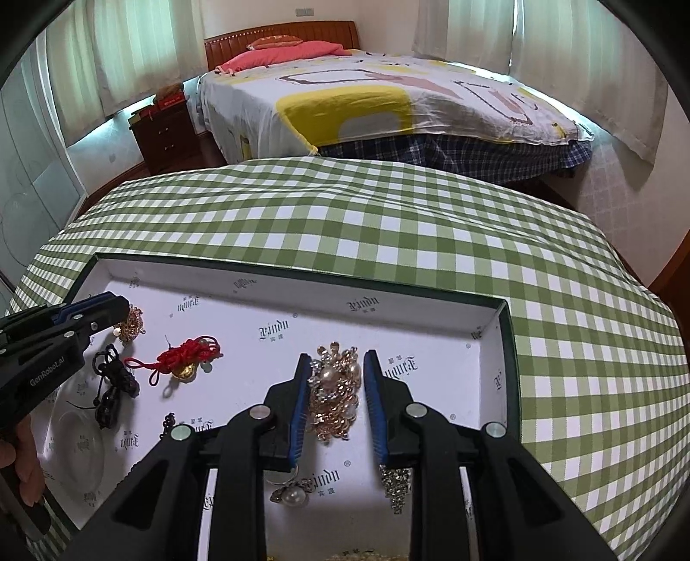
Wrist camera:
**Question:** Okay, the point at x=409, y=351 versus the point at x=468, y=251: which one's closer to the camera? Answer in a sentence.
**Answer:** The point at x=409, y=351 is nearer the lens.

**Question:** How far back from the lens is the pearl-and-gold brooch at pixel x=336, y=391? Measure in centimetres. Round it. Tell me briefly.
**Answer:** Around 13 cm.

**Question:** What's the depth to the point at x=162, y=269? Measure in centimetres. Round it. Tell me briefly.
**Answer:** Around 16 cm.

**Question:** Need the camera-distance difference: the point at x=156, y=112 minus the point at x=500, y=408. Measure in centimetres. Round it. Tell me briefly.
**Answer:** Something like 108 cm.

